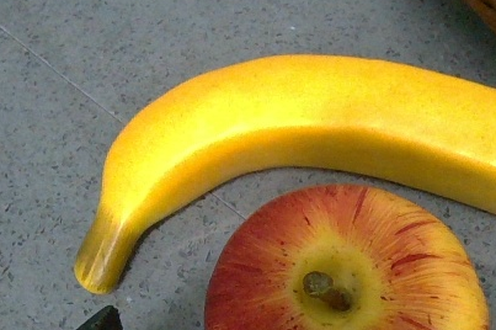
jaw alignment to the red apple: 0.3 inches to the right and 0.2 inches down.
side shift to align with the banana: 1.0 inches to the right.
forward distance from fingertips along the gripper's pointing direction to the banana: 3.1 inches.
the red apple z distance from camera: 4.2 inches.
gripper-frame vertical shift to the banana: 0.3 inches up.
